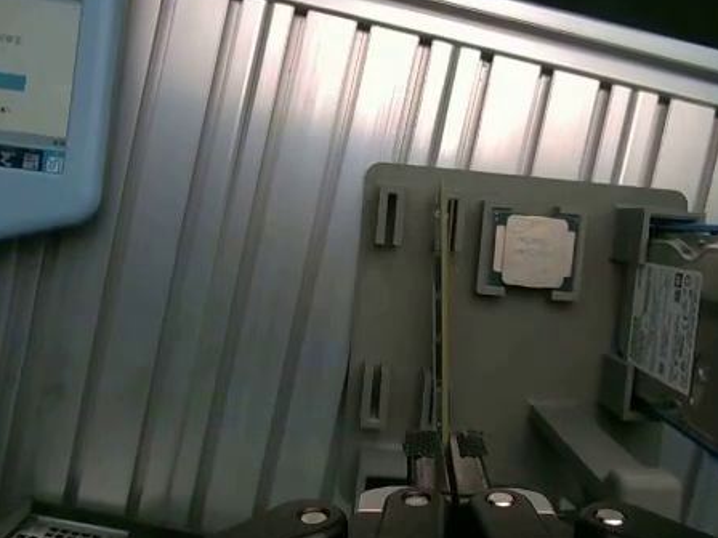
Q: Can you tell me which is farther away, the hard drive near (702,343) or the square silver CPU near (539,250)?
A: The square silver CPU
Q: Estimate how far from the lens the holder tray near (536,383) is.
A: 0.396 m
Q: distance camera the surface at (621,151)
A: 0.393 m
Q: Tell me if the surface at (61,508) is beyond 0.2 m from the camera. Answer yes or no.
A: Yes
Q: Estimate depth: the surface at (175,128).
A: 0.393 m
